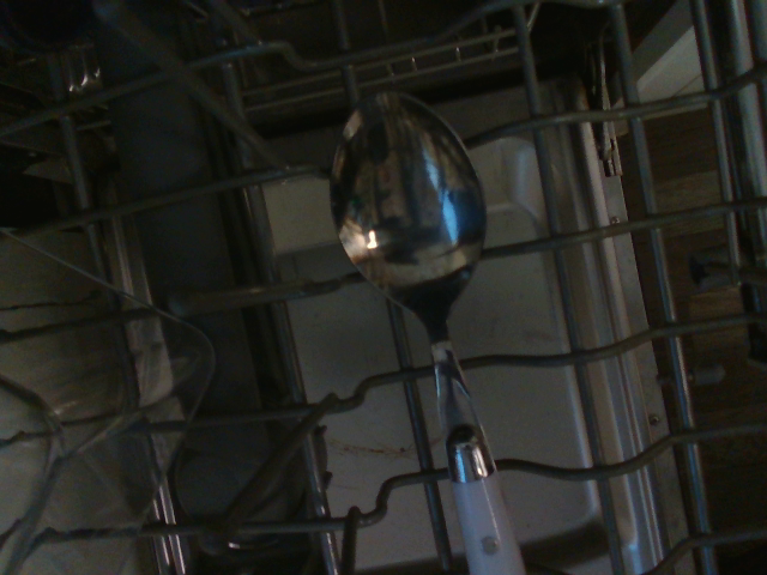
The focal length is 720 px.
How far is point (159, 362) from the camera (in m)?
0.211
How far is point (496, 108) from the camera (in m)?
0.549
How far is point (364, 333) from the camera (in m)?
0.580
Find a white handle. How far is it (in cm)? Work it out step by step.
Position in the image: (494, 554)
Edges: (463, 534), (511, 522)
Span in pixels = √((511 − 463)² + (534 − 522)²) = 49 px
True span ≈ 1.4 cm
Depth = focal length × true span ÷ span in pixels = 720 × 1.4 ÷ 49 = 20.6 cm
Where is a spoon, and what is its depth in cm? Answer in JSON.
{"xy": [405, 191], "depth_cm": 19.3}
